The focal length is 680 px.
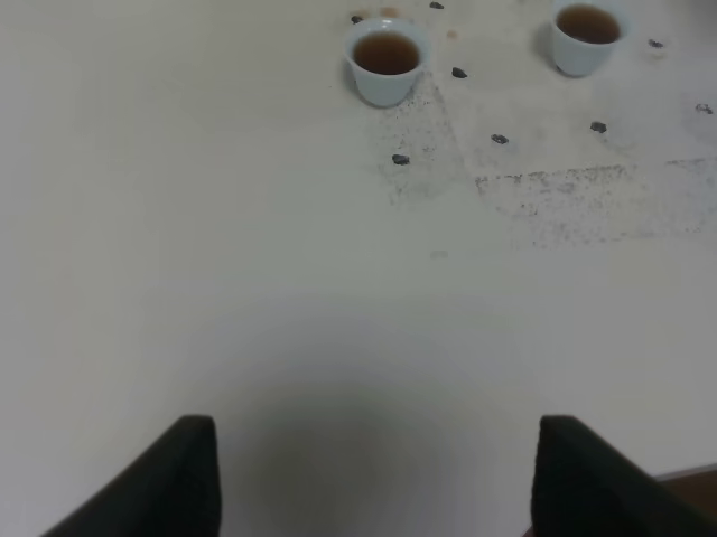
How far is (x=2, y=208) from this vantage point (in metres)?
0.41

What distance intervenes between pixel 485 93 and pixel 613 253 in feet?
0.48

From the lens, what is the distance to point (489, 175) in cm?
43.5

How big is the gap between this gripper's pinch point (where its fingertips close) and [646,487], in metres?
0.05

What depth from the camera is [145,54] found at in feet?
1.59

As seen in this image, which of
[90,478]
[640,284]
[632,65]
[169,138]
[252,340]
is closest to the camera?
[90,478]

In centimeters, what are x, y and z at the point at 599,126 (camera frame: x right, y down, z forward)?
(15.9, -9.9, 46.3)

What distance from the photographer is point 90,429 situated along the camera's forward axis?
0.34 metres

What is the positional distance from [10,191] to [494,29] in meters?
0.35

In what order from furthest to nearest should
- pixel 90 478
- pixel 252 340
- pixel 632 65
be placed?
pixel 632 65, pixel 252 340, pixel 90 478

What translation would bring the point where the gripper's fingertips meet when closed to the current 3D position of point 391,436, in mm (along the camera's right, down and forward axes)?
(10, 53, 218)

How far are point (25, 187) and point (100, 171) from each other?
0.144ft

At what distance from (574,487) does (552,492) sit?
10mm

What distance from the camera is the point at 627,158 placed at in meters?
0.45

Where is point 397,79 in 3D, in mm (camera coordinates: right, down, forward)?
(20, -122, 430)

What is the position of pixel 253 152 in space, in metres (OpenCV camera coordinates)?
(-0.072, -0.078, 0.439)

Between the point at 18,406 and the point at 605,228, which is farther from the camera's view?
the point at 605,228

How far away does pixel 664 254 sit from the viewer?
1.338 feet

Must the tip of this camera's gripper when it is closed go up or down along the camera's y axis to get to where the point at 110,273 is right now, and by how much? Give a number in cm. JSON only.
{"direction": "up", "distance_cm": 3.0}

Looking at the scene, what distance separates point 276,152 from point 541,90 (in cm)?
19.3

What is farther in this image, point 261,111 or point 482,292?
point 261,111

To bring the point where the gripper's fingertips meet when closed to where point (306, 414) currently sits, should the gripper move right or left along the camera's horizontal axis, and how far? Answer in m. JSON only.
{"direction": "left", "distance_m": 0.033}

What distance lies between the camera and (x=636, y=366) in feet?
1.21

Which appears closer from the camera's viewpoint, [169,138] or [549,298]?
[549,298]

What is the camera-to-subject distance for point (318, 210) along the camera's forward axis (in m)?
0.42

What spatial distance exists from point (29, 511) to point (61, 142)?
0.760 ft

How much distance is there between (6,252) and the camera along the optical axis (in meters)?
0.39
